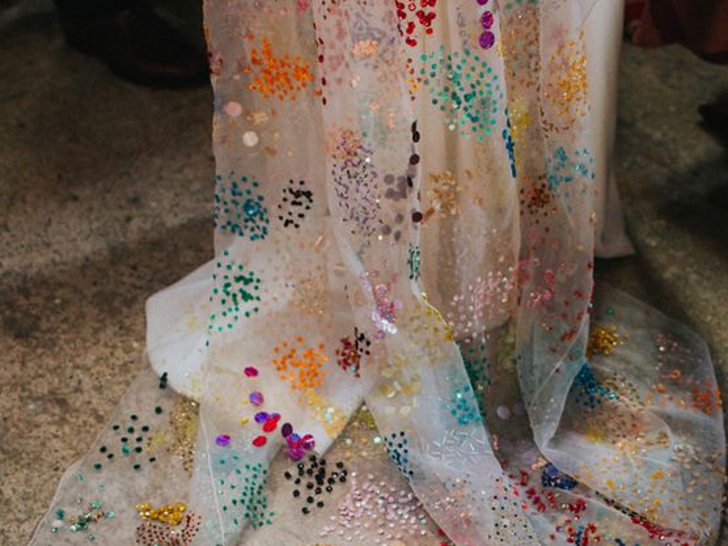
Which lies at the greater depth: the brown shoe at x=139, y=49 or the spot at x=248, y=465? brown shoe at x=139, y=49
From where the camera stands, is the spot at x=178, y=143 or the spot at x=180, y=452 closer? spot at x=180, y=452
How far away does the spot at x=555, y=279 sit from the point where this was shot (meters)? 2.21
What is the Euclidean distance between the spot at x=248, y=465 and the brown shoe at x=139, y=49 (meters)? 0.77
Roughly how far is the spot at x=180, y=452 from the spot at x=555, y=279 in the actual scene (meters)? 0.49
